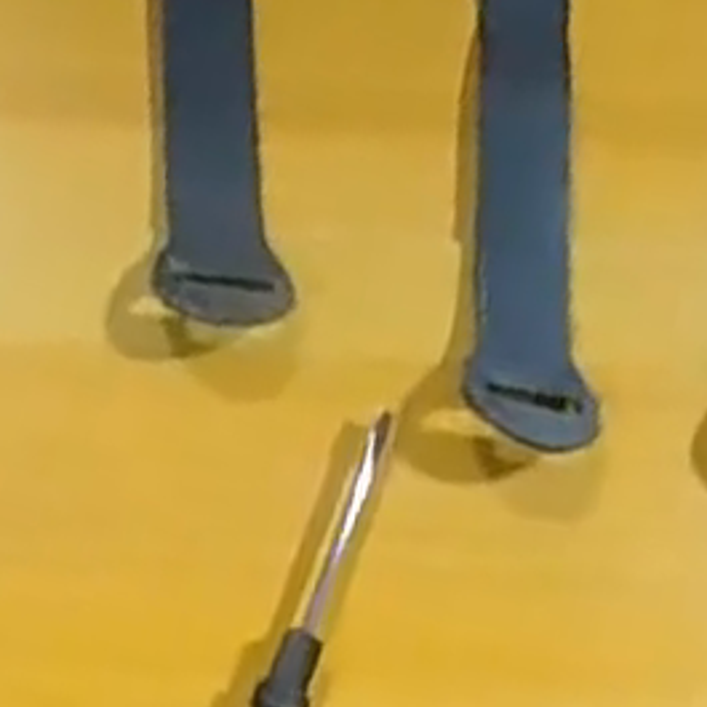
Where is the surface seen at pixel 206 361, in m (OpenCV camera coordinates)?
(-0.029, 0.002, 0.337)

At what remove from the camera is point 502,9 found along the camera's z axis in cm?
37.8

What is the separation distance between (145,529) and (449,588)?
58mm

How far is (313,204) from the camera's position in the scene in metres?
0.353

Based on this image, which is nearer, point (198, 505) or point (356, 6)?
point (198, 505)

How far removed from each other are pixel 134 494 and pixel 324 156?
0.083 metres

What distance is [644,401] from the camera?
1.138 ft

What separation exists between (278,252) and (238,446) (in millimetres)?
42

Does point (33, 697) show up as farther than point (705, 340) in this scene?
No

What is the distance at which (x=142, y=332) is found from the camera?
337 millimetres

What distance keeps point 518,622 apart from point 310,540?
1.64 inches

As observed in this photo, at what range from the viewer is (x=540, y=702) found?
1.051 feet

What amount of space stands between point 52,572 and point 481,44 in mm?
146

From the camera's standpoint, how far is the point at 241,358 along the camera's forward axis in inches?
13.30

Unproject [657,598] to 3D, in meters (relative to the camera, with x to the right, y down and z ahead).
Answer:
(0.057, 0.046, 0.333)

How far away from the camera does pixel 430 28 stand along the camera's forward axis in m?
0.375

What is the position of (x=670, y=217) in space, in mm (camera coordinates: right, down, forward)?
(65, -28, 364)

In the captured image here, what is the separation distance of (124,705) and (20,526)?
0.039 metres

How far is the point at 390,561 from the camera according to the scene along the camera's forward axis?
0.327m

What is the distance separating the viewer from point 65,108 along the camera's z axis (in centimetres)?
35.8
